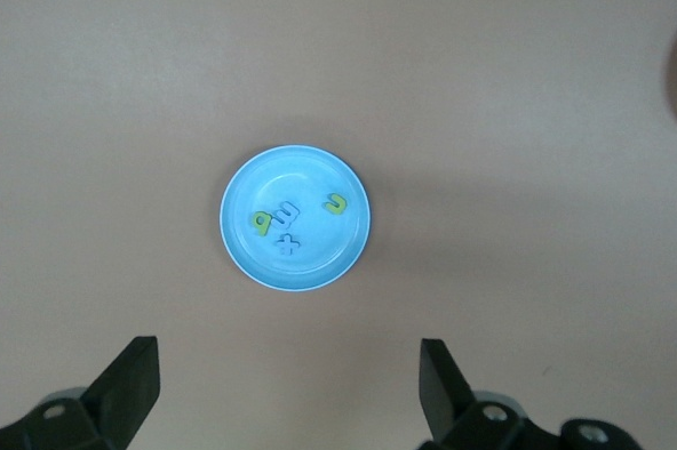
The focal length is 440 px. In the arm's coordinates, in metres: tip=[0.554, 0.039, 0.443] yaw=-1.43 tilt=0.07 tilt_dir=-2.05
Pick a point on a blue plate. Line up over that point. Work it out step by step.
Blue plate: pixel (294, 215)
Going straight down, the gripper lands at: (290, 200)
Error right in the picture ≈ 0.005 m
Error up in the picture ≈ -0.021 m
Picture right, in the arm's axes = (cos(yaw), sin(yaw)) = (cos(-1.43), sin(-1.43)) = (0.140, -0.990)
Picture up, in the arm's axes = (-sin(yaw), cos(yaw)) = (0.990, 0.140)
Move = error right × picture right + error up × picture up = 0.005 × (0.140, -0.990) + (-0.021) × (0.990, 0.140) = (-0.020, -0.008) m
New position = tip + move = (0.554, 0.039) + (-0.020, -0.008) = (0.534, 0.031) m
Distance to move = √((-0.020)² + (-0.008)²) = 0.022 m
Lined up already (within 0.02 m)? 0.022 ≥ 0.02, so no
